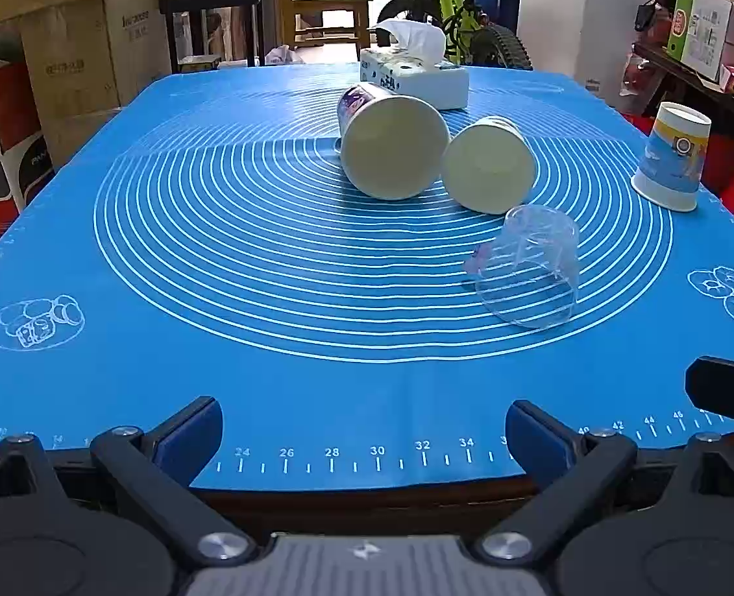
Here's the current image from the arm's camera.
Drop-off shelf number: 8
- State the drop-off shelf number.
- The drop-off shelf number is 8.
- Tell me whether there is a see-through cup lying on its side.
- Yes, a clear plastic cup is lying on its side.
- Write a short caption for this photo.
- Cups scattered across a tabletop before a gripper
- I need to know: is the spot at x=435, y=554 over 9 centimeters from the camera?
- nope
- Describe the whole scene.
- A table is covered with a blue mat printed with white rings and a ruler edge, and several cups and a tissue box rest on it. Some of the cups are tipped over, while one stands upright at the right. Dark gripper fingers show at the bottom, and boxes and other household items fill the background.
